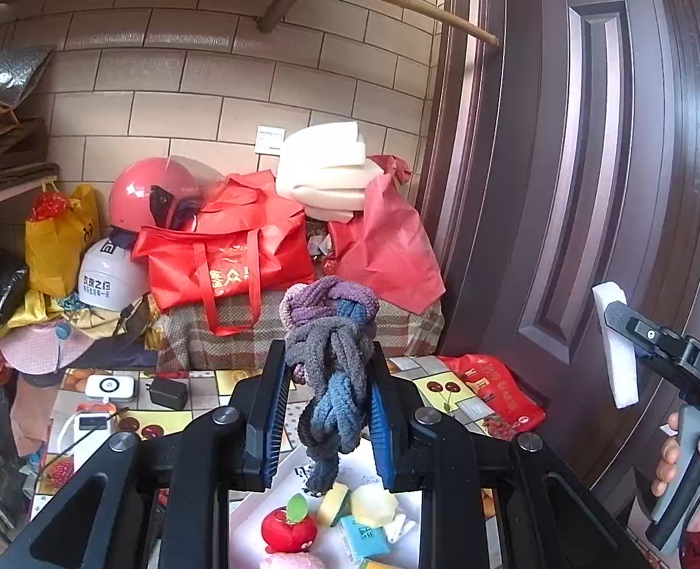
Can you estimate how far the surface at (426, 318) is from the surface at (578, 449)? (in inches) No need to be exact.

21 in

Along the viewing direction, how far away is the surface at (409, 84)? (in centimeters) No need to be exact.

104 cm

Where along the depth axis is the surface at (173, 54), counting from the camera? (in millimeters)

720 mm

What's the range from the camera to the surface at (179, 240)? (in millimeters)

656 mm

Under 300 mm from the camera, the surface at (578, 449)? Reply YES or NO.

NO

